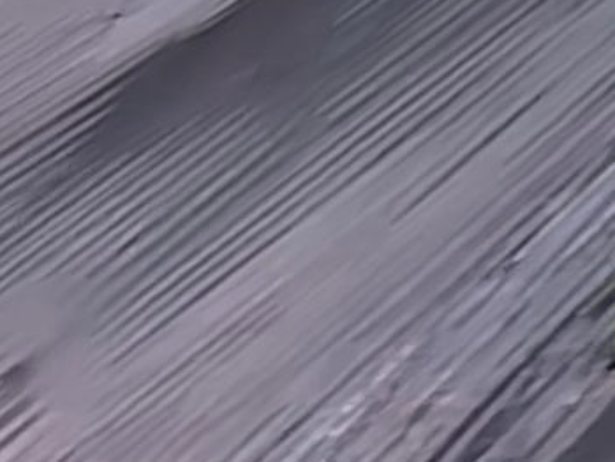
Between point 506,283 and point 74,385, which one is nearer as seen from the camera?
point 74,385

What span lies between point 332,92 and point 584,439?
19.2 cm

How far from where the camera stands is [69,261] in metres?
0.511

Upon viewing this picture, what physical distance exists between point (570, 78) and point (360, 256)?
15.8 cm

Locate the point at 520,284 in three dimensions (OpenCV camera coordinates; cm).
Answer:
(9.8, 2.5, 57.9)

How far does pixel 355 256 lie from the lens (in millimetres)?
574

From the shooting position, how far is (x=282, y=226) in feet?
1.844

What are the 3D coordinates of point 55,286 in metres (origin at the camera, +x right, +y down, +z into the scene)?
(-0.104, 0.023, 0.508)

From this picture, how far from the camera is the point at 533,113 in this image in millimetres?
629

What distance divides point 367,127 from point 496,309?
10.3 centimetres

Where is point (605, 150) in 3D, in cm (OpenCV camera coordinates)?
(14.9, -4.1, 63.1)

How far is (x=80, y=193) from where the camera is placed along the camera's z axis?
1.678 feet

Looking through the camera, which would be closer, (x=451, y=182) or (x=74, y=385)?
(x=74, y=385)

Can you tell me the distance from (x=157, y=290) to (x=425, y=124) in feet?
0.526

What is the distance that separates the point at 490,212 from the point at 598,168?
0.063 meters

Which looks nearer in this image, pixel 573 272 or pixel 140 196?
pixel 140 196

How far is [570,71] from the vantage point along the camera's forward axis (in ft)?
2.111

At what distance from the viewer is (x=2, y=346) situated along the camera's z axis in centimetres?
49.5

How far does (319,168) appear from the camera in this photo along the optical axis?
57.3 centimetres

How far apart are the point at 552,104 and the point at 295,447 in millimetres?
228

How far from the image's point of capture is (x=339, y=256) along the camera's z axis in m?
0.571
